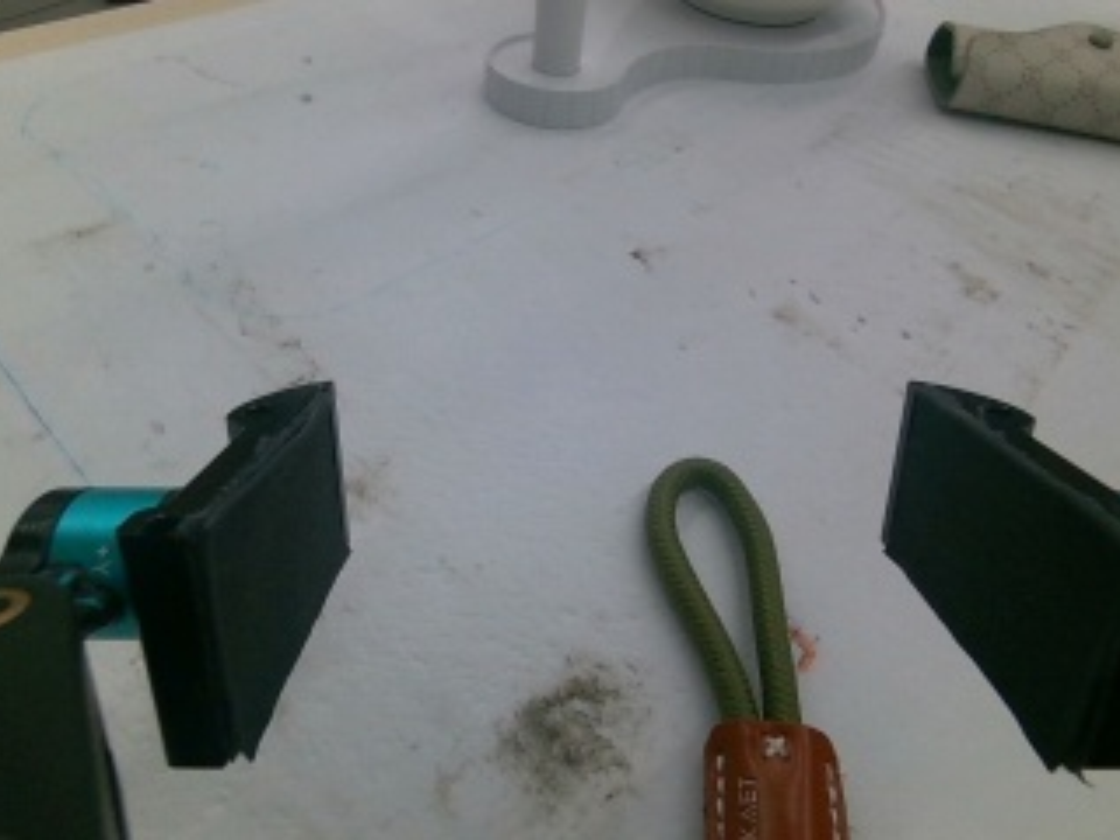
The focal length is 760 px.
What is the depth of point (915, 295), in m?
0.25
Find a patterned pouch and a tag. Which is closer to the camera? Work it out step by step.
Patterned pouch: at (1076, 78), depth ≈ 32.9 cm
Tag: at (775, 778), depth ≈ 13.1 cm
Depths: 13.1 < 32.9
Closer to the camera: tag
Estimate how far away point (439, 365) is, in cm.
21.0
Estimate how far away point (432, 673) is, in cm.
15.1
